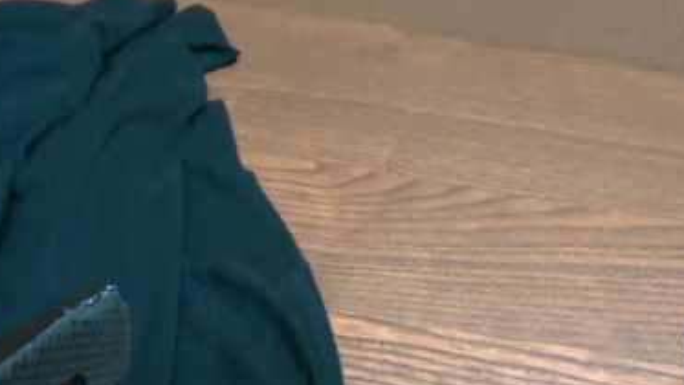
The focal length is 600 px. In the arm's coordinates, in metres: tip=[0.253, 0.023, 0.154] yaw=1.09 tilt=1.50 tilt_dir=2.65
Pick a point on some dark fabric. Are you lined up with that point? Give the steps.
Dark fabric: pixel (39, 180)
Spot straight below the gripper: below the image
Gap right in the image ≈ -0.189 m
Gap up in the image ≈ 0.200 m
Image right, in the arm's axes = (cos(yaw), sin(yaw)) = (cos(1.09), sin(1.09)) = (0.462, 0.887)
Image up, in the arm's axes = (-sin(yaw), cos(yaw)) = (-0.887, 0.462)
Move = gap right × image right + gap up × image up = -0.189 × (0.462, 0.887) + 0.200 × (-0.887, 0.462) = (-0.265, -0.075) m
Goal = tip + move = (0.253, 0.023) + (-0.265, -0.075) = (-0.012, -0.052) m
Distance to move = √((-0.265)² + (-0.075)²) = 0.275 m
Lined up (within 0.02 m)? 0.275 ≥ 0.02, so no
